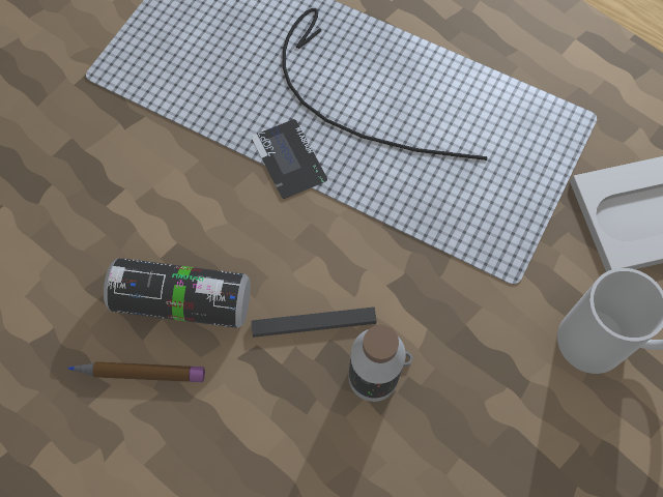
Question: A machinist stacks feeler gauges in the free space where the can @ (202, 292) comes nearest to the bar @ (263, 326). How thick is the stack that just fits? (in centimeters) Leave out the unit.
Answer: 0.6

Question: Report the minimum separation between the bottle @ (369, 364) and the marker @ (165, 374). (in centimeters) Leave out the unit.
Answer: 13.9

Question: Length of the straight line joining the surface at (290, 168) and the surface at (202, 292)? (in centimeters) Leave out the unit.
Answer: 18.6

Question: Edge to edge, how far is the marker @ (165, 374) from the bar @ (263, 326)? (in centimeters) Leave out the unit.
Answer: 5.6

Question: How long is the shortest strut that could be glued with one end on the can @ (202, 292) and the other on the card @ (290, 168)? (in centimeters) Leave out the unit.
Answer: 10.6

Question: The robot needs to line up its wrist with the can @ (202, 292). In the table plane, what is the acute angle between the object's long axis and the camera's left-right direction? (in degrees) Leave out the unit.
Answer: 8

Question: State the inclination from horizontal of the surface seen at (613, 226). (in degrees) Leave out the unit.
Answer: 0

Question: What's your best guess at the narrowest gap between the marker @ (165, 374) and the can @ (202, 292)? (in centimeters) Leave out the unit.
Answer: 4.1

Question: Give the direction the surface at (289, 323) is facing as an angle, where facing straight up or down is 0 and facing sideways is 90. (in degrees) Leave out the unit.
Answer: 0

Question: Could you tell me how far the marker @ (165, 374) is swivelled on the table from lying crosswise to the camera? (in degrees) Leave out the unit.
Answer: 3

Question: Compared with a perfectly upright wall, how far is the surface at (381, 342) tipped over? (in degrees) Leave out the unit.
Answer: 90

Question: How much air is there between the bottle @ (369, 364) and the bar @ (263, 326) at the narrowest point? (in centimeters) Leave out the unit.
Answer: 2.9

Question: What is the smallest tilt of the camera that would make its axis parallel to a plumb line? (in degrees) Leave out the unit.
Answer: 23

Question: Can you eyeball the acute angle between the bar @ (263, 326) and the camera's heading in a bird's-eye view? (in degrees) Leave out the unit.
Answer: 82

